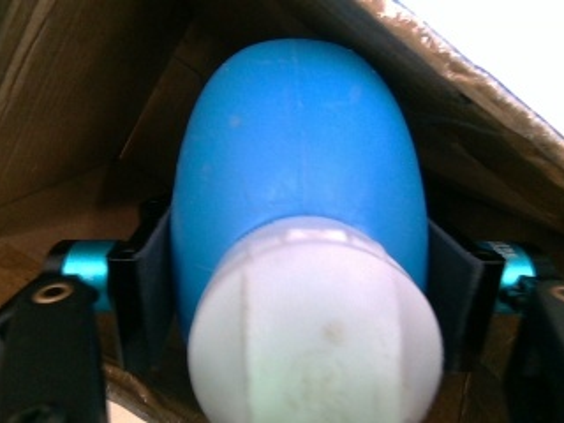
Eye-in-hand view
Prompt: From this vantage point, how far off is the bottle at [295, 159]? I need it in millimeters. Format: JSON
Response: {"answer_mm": 83}

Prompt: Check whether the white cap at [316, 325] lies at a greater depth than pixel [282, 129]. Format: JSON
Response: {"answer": false}

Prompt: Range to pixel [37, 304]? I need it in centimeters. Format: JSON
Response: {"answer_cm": 6.8}

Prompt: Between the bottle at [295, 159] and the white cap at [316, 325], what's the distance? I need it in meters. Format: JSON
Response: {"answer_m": 0.037}

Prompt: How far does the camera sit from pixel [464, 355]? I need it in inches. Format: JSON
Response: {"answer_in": 3.4}

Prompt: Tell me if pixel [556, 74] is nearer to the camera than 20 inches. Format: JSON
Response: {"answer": true}

